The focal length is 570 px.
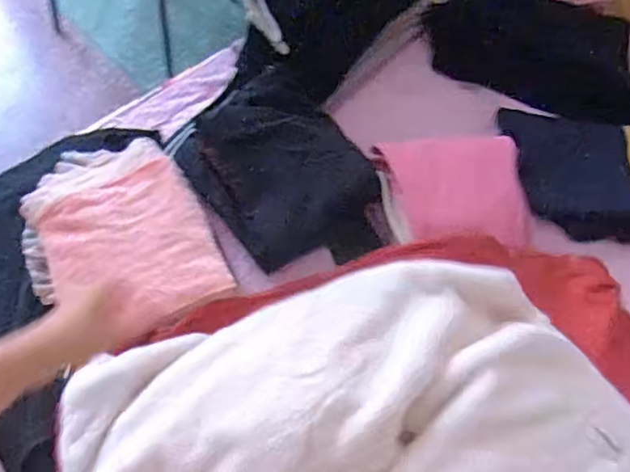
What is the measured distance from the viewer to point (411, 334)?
29.51 inches

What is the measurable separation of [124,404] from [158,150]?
0.436 m

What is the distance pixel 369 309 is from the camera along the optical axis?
0.766 metres

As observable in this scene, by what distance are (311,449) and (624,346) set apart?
0.495 meters

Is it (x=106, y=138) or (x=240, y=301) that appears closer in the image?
(x=240, y=301)

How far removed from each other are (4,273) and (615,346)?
3.038 ft

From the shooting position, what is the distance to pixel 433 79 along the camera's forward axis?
47.48 inches

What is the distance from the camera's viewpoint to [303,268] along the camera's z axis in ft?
3.106

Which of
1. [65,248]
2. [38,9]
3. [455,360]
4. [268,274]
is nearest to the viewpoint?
[455,360]

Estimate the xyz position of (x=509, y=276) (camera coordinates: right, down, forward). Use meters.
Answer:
(0.286, 0.059, 0.853)

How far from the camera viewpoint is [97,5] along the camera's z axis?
1.812 meters

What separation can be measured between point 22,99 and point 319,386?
138.9 centimetres

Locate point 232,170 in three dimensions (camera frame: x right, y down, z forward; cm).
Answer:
(-13.9, -11.0, 94.9)

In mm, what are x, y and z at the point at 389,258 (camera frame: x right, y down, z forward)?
(113, 34, 871)

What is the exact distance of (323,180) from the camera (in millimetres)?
956

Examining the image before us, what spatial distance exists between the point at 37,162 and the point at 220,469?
2.115ft

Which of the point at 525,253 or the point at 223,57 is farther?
the point at 223,57

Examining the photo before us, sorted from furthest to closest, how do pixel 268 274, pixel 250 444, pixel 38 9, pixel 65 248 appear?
pixel 38 9, pixel 268 274, pixel 65 248, pixel 250 444

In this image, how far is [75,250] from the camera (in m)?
0.834

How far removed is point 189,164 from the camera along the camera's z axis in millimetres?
954

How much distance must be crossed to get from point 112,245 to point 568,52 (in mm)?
1039

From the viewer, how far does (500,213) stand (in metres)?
0.908
